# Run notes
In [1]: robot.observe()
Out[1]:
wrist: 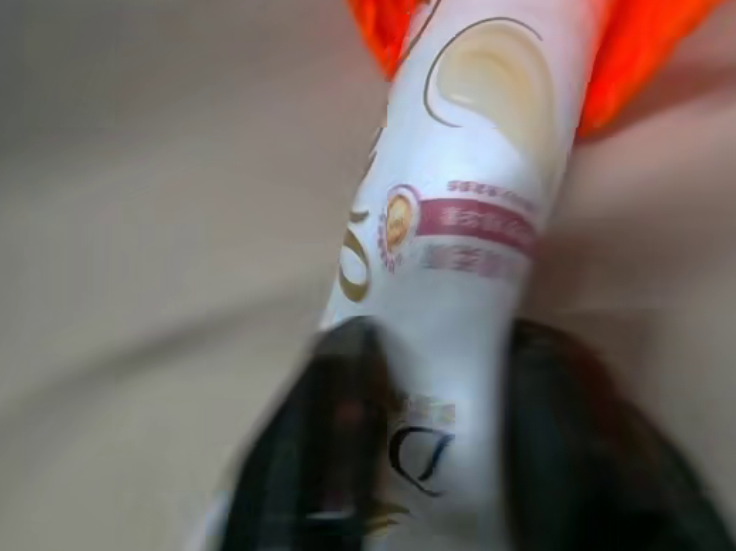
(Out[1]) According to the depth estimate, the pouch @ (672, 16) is one hundred two millimetres from the camera.
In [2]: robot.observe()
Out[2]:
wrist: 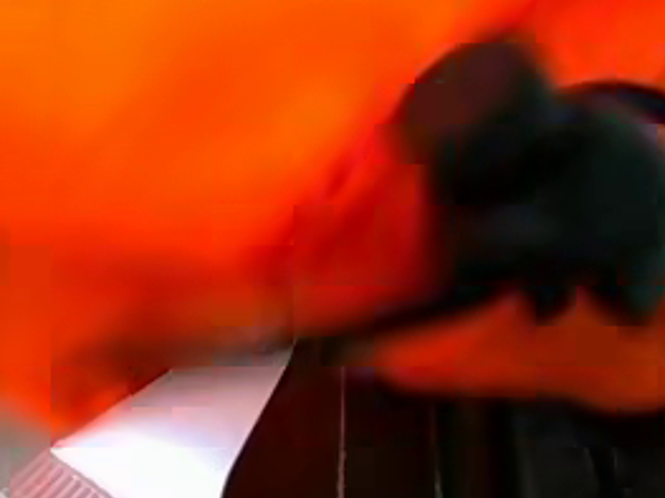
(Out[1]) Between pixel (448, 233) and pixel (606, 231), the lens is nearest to pixel (448, 233).
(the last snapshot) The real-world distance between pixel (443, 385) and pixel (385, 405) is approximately four millimetres.
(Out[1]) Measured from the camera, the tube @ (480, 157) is ninety-five millimetres away.
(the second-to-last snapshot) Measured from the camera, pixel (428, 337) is eighty-eight millimetres away.
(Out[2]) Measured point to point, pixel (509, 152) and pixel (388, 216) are ten millimetres apart.
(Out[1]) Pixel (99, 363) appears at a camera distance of one hundred ten millimetres.
